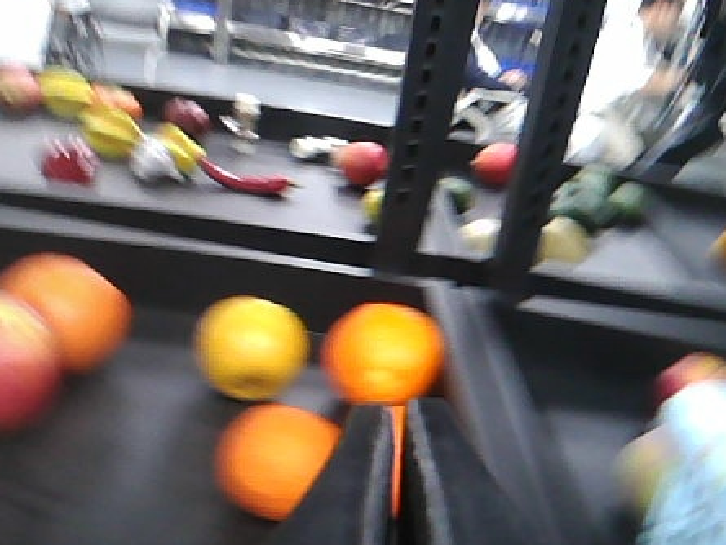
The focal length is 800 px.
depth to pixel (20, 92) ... 4.6 feet.
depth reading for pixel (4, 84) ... 4.6 feet.
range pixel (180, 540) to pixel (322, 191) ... 2.8 feet.
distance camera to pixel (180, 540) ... 1.7 feet.
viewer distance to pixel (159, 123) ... 4.9 feet.
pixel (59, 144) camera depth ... 3.5 feet.
